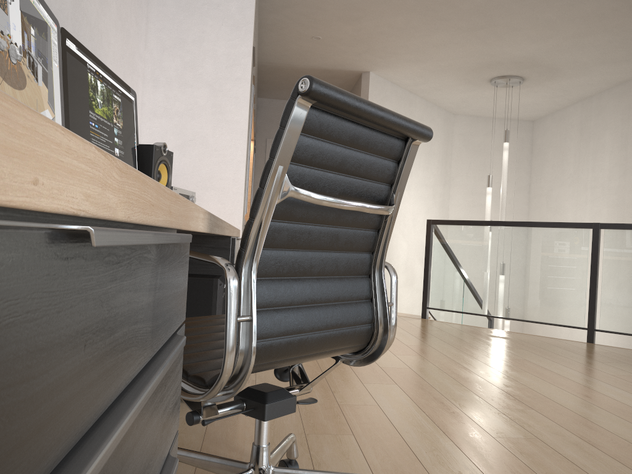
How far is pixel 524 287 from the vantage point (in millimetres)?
4919

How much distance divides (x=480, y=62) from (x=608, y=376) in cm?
364

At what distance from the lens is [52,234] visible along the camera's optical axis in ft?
0.82

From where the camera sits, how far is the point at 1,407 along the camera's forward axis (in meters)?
0.21

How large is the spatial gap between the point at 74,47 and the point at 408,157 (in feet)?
3.58

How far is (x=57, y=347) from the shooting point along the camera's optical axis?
0.27 meters

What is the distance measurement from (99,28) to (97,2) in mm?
98

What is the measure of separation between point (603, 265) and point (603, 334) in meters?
2.14

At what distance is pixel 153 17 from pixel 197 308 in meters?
1.80

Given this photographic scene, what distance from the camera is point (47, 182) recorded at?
0.24m

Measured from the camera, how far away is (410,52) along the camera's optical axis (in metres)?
5.60

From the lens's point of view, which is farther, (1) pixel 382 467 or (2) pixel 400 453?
(2) pixel 400 453

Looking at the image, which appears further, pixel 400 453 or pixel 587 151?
pixel 587 151

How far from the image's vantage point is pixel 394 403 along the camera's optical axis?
245 centimetres

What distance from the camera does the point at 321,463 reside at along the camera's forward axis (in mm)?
1740

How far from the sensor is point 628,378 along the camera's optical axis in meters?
3.28

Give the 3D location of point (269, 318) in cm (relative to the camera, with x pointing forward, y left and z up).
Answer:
(107, 9, -16)

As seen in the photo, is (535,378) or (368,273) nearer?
(368,273)

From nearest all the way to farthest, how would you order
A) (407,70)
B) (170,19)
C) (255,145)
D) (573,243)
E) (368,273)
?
(368,273) → (170,19) → (573,243) → (407,70) → (255,145)

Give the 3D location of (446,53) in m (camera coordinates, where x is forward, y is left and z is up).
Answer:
(5.56, -1.33, 1.87)

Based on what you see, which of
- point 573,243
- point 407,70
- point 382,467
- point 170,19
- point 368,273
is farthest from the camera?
point 407,70

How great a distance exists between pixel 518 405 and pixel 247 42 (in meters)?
2.41

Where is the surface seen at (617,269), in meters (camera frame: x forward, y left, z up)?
(4.46, -2.46, -0.26)
